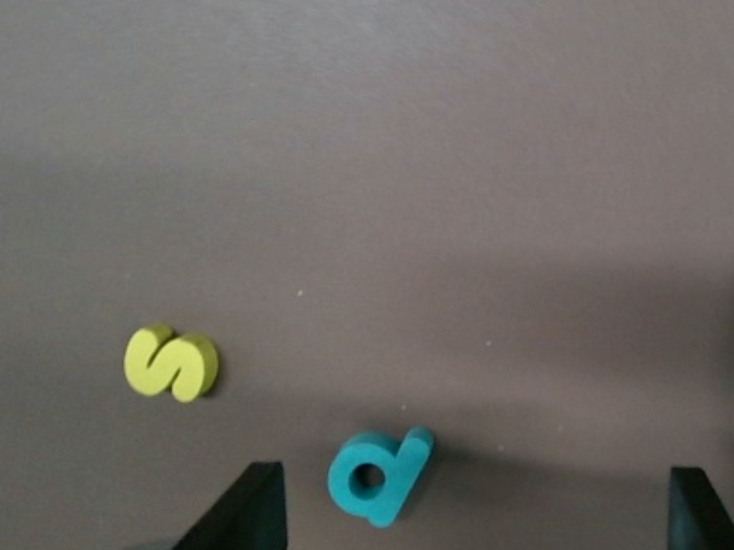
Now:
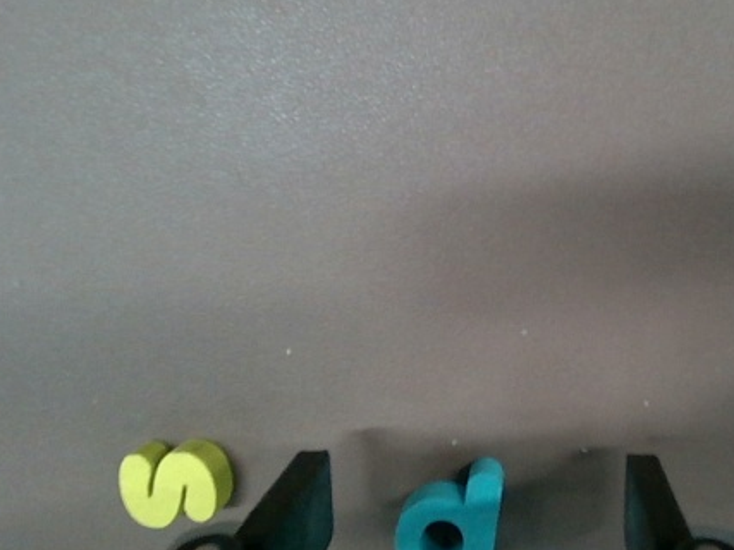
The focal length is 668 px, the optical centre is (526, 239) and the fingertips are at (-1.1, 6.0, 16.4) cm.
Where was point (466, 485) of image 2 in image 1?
[401, 443]
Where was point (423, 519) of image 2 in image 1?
[358, 459]
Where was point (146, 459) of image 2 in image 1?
[156, 337]
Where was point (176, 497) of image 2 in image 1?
[169, 374]
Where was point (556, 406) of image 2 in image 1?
[491, 405]
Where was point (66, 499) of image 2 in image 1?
[74, 347]
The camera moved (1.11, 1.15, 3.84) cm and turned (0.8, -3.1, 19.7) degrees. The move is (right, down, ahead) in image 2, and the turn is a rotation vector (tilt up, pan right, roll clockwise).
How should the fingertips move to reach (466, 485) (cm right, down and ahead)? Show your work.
Match in image 1: (401, 443)
Lens distortion: small
With the camera's turn undone = (401, 443) rotated by (-0.8, 3.1, -19.7) degrees = (514, 476)
Shift in x = 514 - 466 = 48 px
Pixels from centre = 514 - 526 = -12 px
Depth = (focal length × move right - pixels from centre × move ahead) / shift = (668 × 1.11 - (-12) × 3.84) / 48 = (741.48 - (-46.08)) / 48 = 787.56 / 48 = 16.4 cm
Right of the camera = (x - centre x) × depth / focal length = (466 - 526) × 16.4 / 668 = -1.5 cm
Down from the camera = (y - centre y) × depth / focal length = (485 - 239) × 16.4 / 668 = 6.0 cm
From the fingertips = (right, down, depth) - fingertips = (-1.5, 6.0, 16.4) - (-1.1, 6.0, 16.4) = (-0.4, 0.0, 0.0) cm
Between the fingers? yes
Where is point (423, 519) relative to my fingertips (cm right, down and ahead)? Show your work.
Match in image 1: (358, 459)
Lens distortion: small
With the camera's turn undone = (358, 459) rotated by (-0.8, 3.1, -19.7) degrees = (479, 505)
Shift in x = 479 - 423 = 56 px
Pixels from centre = 479 - 526 = -47 px
Depth = (focal length × move right - pixels from centre × move ahead) / shift = (668 × 1.11 - (-47) × 3.84) / 56 = (741.48 - (-180.48)) / 56 = 921.96 / 56 = 16.5 cm
Right of the camera = (x - centre x) × depth / focal length = (423 - 526) × 16.5 / 668 = -2.5 cm
Down from the camera = (y - centre y) × depth / focal length = (519 - 239) × 16.5 / 668 = 6.9 cm
From the fingertips = (right, down, depth) - fingertips = (-2.5, 6.9, 16.5) - (-1.1, 6.0, 16.4) = (-1.4, 0.9, 0.1) cm
Between the fingers? yes
